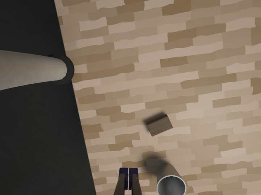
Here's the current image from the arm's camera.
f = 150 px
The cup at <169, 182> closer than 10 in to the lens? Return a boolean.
False
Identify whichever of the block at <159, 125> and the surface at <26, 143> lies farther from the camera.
The surface at <26, 143>
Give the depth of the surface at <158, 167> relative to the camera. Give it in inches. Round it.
19 in
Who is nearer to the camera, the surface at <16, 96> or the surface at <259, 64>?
The surface at <259, 64>
